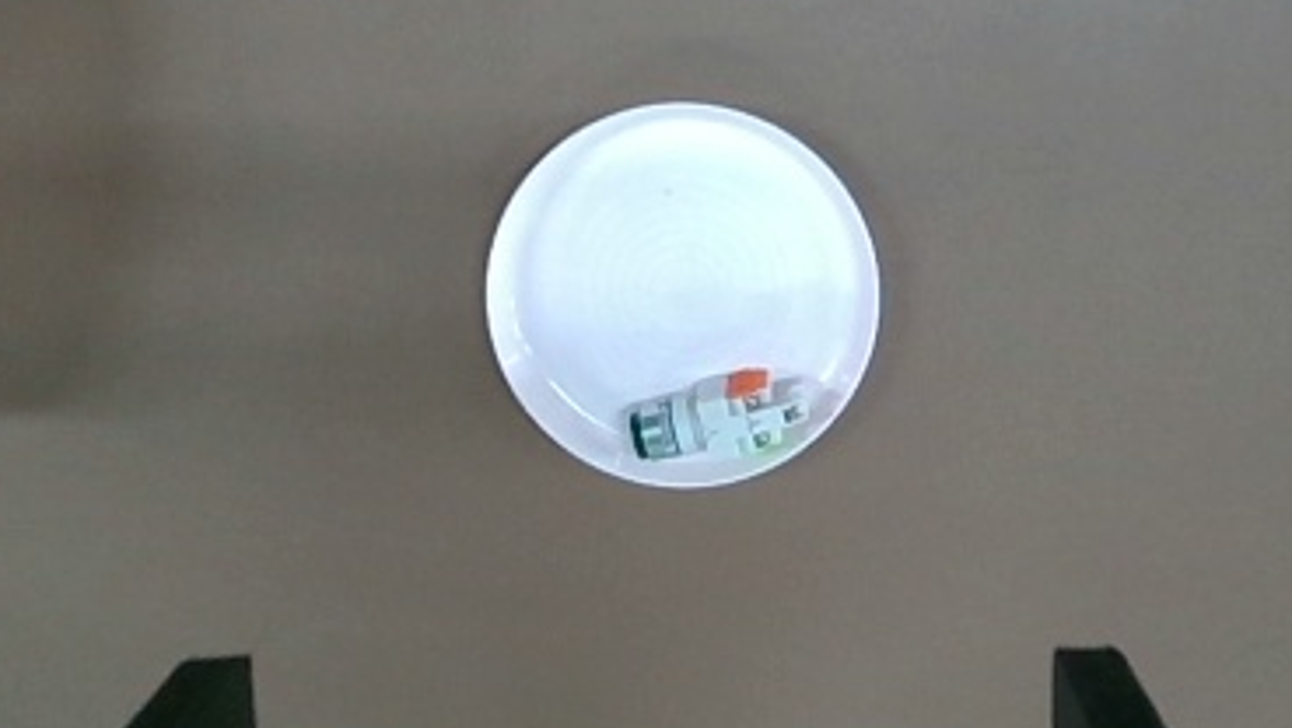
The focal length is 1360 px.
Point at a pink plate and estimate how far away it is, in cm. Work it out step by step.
Position in the image: (684, 260)
Edges: (488, 295), (880, 295)
Size in pixels = 880 - 488 = 392 px
True size ≈ 18.4 cm
Depth = focal length · true size / size in pixels = 1360 · 18.4 / 392 = 63.8 cm
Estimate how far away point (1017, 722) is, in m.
0.680
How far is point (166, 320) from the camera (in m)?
0.661
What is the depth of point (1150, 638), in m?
0.672
